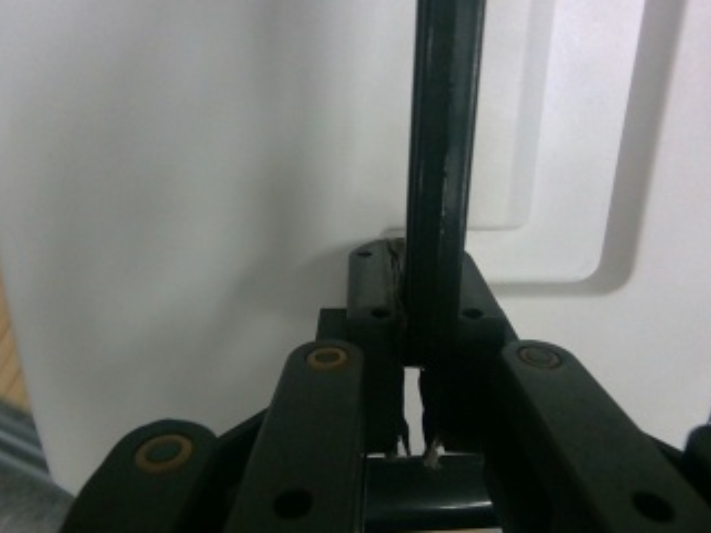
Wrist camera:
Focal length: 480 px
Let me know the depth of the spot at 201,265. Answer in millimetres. 154 millimetres
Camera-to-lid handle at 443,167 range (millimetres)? 71 millimetres
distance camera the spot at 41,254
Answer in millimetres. 145 millimetres
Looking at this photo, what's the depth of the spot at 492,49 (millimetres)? 134 millimetres
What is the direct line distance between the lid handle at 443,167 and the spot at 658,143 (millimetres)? 117 millimetres
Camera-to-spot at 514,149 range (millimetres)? 149 millimetres
